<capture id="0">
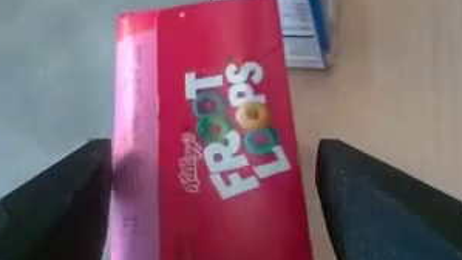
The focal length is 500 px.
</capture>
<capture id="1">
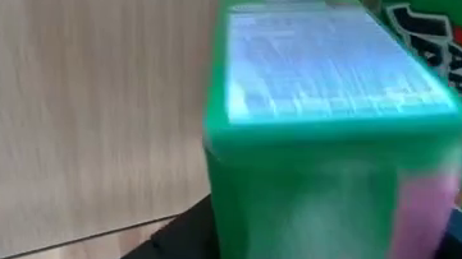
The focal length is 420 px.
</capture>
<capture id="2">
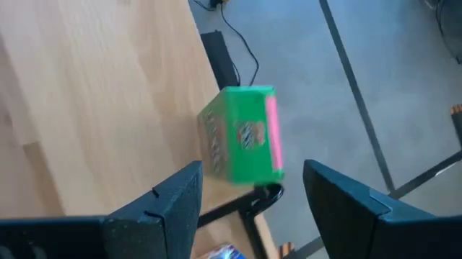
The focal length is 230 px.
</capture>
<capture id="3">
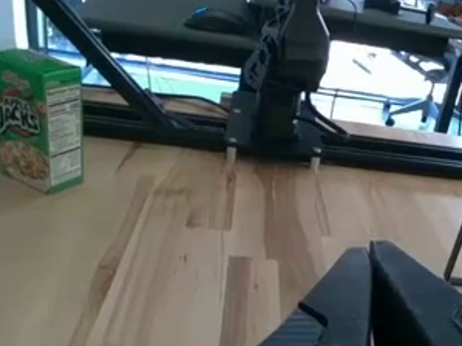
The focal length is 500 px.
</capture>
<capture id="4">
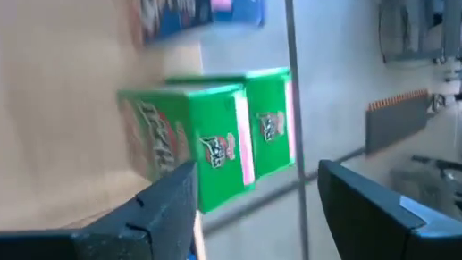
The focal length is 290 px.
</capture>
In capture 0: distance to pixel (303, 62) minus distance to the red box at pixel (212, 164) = 13 cm.
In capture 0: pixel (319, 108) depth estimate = 23 cm.
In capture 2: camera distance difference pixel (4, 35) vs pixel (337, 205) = 16 cm.
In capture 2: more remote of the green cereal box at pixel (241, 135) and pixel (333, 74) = Pixel (333, 74).
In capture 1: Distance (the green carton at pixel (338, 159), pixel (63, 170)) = 14 cm.
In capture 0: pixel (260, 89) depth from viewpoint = 11 cm.
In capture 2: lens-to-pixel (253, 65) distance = 146 cm.
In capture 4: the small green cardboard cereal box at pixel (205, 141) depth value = 16 cm.
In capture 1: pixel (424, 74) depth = 7 cm.
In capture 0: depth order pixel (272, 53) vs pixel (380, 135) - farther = Pixel (380, 135).
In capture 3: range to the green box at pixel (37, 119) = 49 cm.
